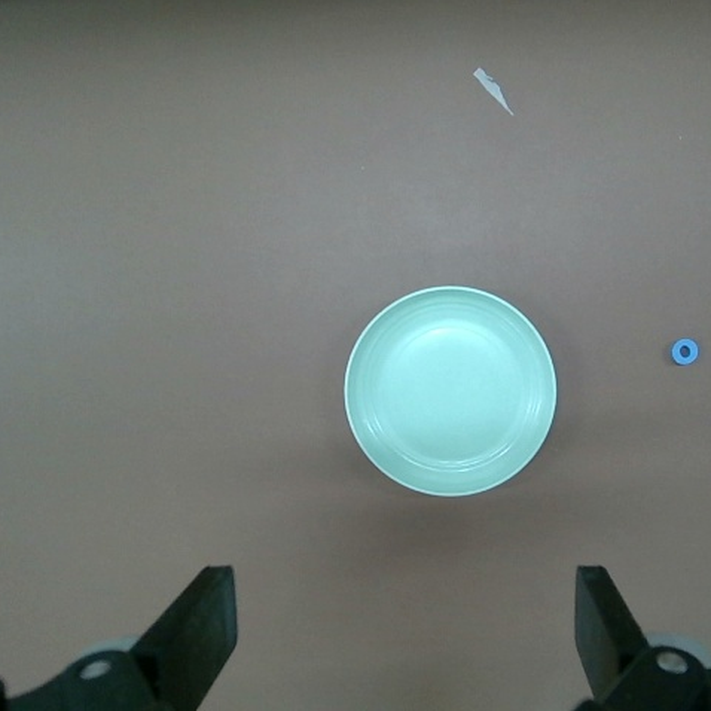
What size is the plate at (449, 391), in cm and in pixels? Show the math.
Real size ~ 19.6 cm
Opposite edges: (345, 390), (555, 390)
Size in pixels = 555 - 345 = 210 px
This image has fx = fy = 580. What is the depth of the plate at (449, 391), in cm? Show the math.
Depth = focal length * real size / size in pixels = 580 * 19.6 / 210 = 54.1 cm
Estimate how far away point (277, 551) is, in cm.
57.8
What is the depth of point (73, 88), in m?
0.542
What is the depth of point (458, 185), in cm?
54.6
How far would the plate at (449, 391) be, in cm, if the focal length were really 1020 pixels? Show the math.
Depth = focal length * real size / size in pixels = 1020 * 19.6 / 210 = 95.2 cm
